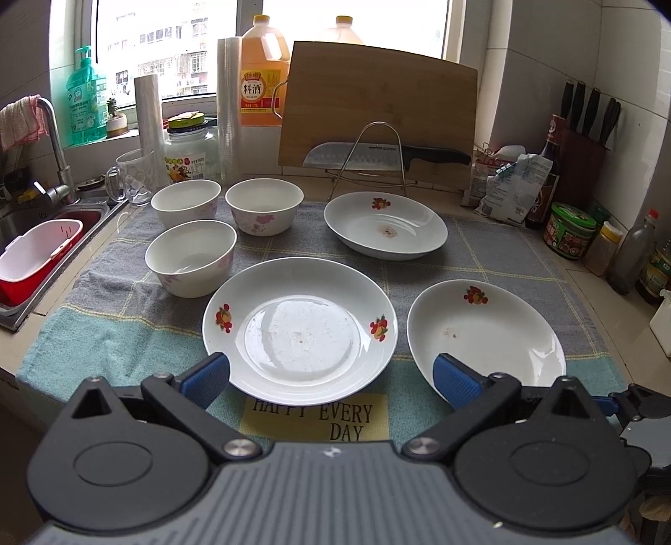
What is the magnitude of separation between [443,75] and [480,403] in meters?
0.591

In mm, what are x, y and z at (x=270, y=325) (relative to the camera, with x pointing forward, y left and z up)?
(300, 61, -44)

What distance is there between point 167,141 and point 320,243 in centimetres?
36.8

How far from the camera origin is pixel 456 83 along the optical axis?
0.468m

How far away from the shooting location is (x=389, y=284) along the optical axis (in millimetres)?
375

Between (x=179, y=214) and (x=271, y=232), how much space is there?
13.2 cm

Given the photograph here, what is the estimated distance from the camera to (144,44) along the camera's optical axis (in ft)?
1.762

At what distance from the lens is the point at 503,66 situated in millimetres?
457

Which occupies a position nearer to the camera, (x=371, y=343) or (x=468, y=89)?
(x=371, y=343)

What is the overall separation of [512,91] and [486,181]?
8.52 inches

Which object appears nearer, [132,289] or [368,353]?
[368,353]

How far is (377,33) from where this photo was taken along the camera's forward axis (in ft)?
1.860

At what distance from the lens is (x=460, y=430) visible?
65mm

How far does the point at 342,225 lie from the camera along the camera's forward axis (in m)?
0.455

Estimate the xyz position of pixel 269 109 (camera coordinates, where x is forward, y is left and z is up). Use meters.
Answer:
(0.549, 0.129, 0.341)

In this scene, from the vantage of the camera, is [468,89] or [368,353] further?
[468,89]

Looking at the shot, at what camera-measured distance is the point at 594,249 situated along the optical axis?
445 millimetres
